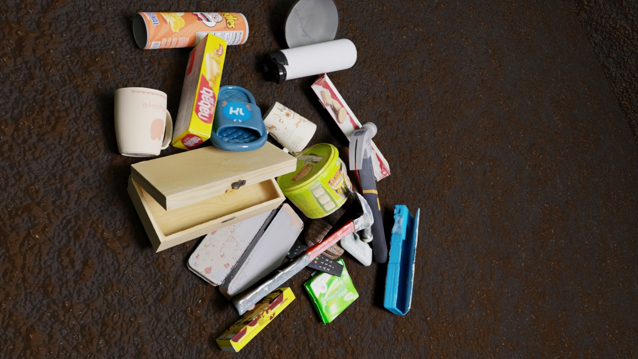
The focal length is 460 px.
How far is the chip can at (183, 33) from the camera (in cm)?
87.3
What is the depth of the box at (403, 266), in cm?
106.9
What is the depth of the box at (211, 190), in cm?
78.7
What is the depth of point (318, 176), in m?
0.880
